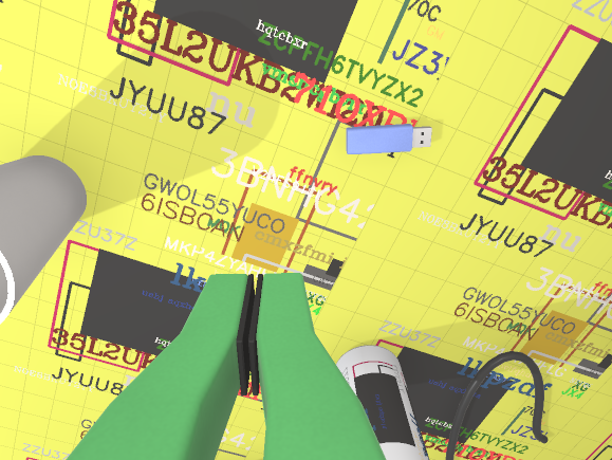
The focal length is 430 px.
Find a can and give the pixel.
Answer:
[387, 407]

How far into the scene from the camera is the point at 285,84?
0.254 m

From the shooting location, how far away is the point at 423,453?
0.265 m

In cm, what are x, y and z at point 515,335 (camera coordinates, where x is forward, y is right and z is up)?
(34.3, 16.5, -8.3)

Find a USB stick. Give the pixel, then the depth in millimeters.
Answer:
[387,139], 262 millimeters

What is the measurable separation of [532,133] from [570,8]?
0.071 meters

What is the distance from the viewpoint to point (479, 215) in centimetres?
29.6

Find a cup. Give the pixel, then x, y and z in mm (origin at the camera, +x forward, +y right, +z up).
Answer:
(16, 231), at (199, -138, 0)

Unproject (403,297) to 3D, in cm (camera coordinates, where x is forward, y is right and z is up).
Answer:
(32.4, 7.3, -5.1)

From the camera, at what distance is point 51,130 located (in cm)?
26.2

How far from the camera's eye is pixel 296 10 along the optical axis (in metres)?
0.237

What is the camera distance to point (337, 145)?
27.1 centimetres

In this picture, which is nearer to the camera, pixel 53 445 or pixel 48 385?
pixel 48 385

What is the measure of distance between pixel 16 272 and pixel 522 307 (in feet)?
1.086

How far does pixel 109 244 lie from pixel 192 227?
62 mm

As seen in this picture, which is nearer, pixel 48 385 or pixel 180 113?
pixel 180 113

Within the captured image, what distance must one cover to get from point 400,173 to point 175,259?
16.7 centimetres

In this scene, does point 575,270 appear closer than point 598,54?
No

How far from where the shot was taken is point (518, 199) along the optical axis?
29.1 cm

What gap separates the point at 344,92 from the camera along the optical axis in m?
0.257
